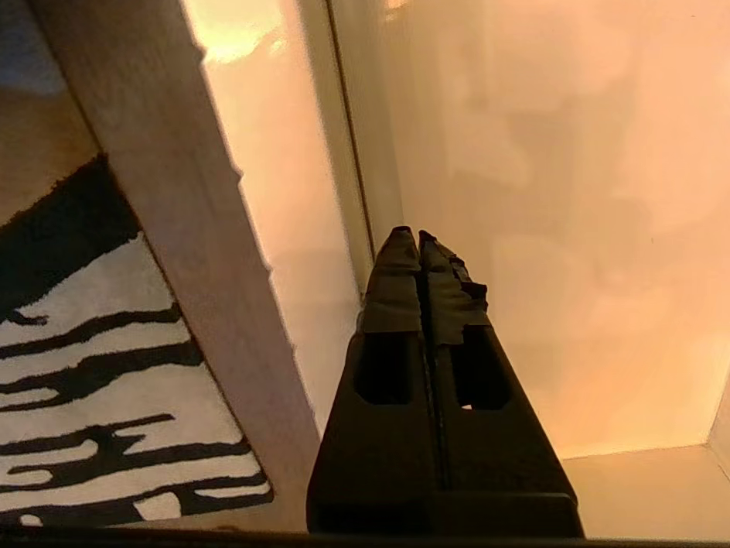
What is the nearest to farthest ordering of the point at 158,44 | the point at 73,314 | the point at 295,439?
the point at 158,44, the point at 73,314, the point at 295,439

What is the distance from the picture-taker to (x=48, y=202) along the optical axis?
531mm

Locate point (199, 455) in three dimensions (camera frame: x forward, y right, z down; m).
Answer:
(0.757, -0.254, 0.278)

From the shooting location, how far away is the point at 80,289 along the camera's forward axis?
58.9cm

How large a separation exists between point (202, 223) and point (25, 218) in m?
0.191

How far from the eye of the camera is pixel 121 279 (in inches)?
23.03

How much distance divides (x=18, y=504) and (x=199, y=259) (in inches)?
22.97

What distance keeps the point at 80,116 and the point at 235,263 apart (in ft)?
0.702

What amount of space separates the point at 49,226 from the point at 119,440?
0.353 metres

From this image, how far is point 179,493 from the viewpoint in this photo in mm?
803

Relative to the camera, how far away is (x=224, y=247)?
0.572 m

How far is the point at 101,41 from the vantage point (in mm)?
453

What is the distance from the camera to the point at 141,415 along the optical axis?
0.704 meters

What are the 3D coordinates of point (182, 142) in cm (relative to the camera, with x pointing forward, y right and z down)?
(50.6, -18.6, -13.3)

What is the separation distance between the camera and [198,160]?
516 millimetres

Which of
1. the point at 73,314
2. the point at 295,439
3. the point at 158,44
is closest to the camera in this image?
the point at 158,44

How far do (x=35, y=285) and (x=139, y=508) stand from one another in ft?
1.459

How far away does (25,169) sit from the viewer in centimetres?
51.0

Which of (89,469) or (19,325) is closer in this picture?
(19,325)

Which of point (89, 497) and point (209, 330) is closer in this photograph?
point (209, 330)

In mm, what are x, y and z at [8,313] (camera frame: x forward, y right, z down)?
(604, -436, 48)

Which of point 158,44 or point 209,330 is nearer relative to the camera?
point 158,44

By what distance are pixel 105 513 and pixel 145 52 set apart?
29.31 inches
